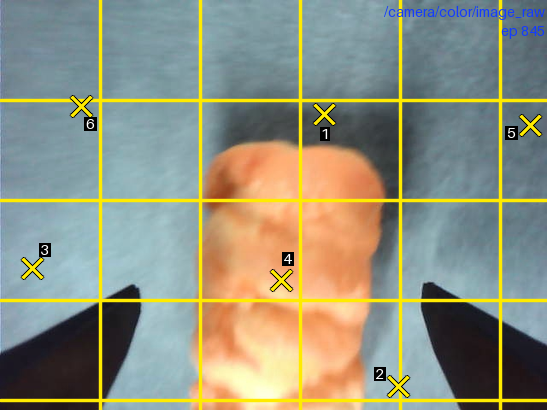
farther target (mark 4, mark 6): Mark 6.
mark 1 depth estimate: 14.1 centimetres.
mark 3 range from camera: 17.8 centimetres.
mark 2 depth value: 15.4 centimetres.
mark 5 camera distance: 12.8 centimetres.
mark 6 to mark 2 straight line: 17.1 centimetres.
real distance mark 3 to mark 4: 13.7 centimetres.
